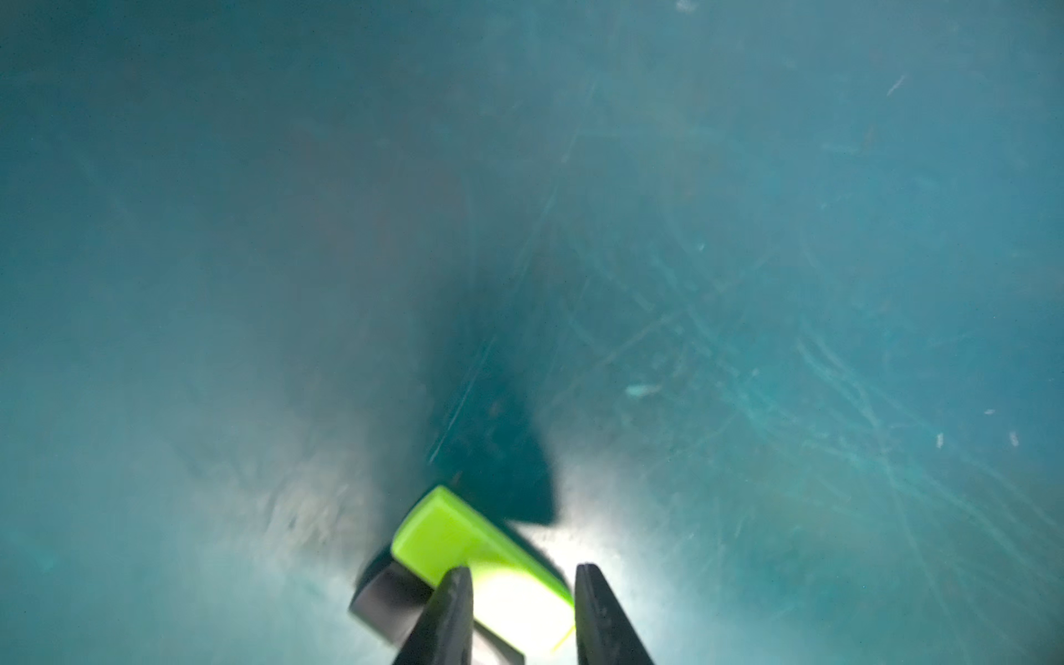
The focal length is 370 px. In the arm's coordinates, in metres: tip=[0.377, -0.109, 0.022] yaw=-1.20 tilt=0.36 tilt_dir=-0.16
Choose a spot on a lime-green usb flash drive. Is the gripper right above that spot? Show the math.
Lime-green usb flash drive: at (460, 541)
Going straight down, the gripper lands at: (520, 530)
Error right in the image: about -0.016 m
Error up in the image: about 0.003 m
Image right, in the arm's axes = (cos(yaw), sin(yaw)) = (cos(-1.20), sin(-1.20)) = (0.362, -0.932)
Image up, in the arm's axes = (-sin(yaw), cos(yaw)) = (0.932, 0.362)
Move = error right * image right + error up * image up = -0.016 * (0.362, -0.932) + 0.003 * (0.932, 0.362) = (-0.003, 0.016) m
Target = tip + move = (0.377, -0.109) + (-0.003, 0.016) = (0.374, -0.093) m
Distance to move = sqrt((-0.003)^2 + 0.016^2) = 0.016 m
Lined up (within 0.02 m)? 0.016 < 0.02, so yes
